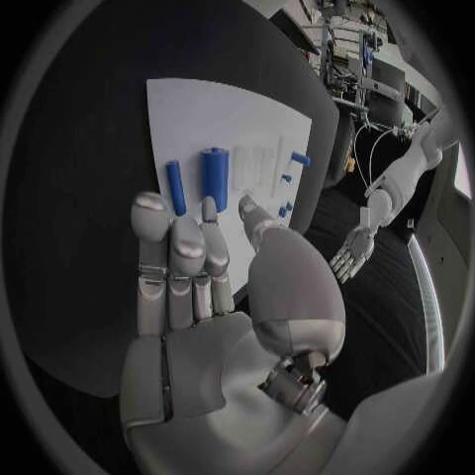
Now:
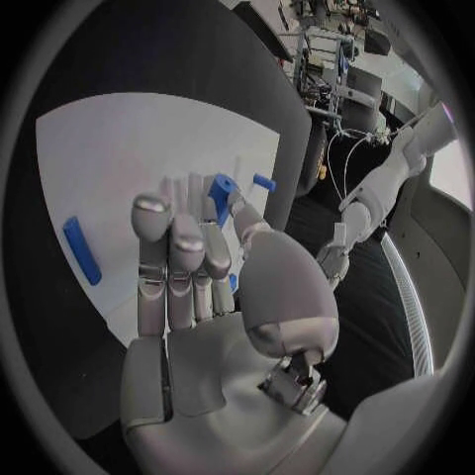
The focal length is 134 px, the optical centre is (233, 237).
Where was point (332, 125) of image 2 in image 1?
[360, 116]
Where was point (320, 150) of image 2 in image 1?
[348, 141]
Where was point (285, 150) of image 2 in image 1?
[315, 136]
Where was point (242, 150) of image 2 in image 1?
[284, 132]
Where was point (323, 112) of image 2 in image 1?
[350, 103]
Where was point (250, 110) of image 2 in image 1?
[289, 100]
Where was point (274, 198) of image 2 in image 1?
[305, 179]
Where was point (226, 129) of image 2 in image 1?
[273, 113]
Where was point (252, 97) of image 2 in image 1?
[291, 90]
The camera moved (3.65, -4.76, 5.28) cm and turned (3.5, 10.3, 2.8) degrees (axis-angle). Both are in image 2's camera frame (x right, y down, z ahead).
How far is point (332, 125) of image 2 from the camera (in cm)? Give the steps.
In image 1: (360, 116)
Lens distortion: too large to triangulate
Depth by eye ~ 94.9 cm
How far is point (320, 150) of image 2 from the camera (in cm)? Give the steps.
In image 1: (348, 141)
Lens distortion: too large to triangulate
Depth by eye ~ 114.2 cm
